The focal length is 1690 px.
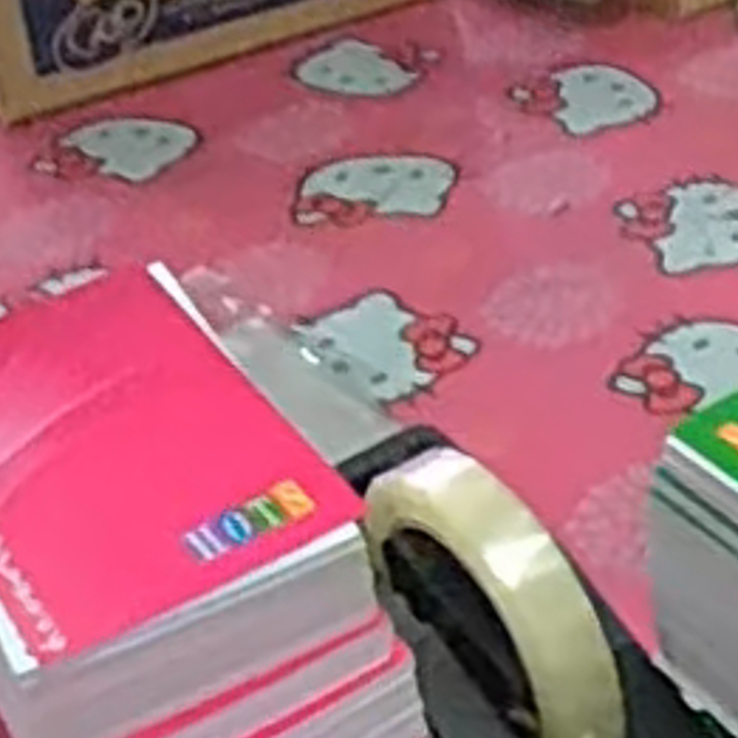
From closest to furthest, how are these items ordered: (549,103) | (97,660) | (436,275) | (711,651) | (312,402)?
(97,660)
(711,651)
(312,402)
(436,275)
(549,103)

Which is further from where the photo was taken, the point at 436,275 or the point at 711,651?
the point at 436,275

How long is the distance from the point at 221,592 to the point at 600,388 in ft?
1.17

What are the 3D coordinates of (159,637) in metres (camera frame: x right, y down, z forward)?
(-0.046, 0.059, 0.386)

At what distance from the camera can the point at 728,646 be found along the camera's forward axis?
0.45 meters

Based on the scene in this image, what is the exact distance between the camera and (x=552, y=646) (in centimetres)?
46.0

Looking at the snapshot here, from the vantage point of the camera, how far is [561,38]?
1.01 metres

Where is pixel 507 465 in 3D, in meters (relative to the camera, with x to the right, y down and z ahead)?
(0.055, 0.038, 0.675)

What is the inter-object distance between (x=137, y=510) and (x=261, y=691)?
0.187ft

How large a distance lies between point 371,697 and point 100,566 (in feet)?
0.24

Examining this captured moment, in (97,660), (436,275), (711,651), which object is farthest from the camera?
(436,275)

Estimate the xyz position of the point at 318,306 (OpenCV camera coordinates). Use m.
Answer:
(-0.024, -0.029, 0.803)

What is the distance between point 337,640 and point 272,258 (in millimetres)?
446

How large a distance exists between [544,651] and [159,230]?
45.6 cm

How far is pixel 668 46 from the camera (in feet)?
3.23

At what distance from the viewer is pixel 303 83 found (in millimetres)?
984

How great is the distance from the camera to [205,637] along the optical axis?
0.39 m

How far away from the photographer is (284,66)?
3.309 ft

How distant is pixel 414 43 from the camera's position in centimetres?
103.5

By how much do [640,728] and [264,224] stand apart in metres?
0.45

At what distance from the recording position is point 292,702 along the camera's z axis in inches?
16.06

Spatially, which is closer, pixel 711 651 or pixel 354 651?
pixel 354 651

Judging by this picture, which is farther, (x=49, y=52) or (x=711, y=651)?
(x=49, y=52)
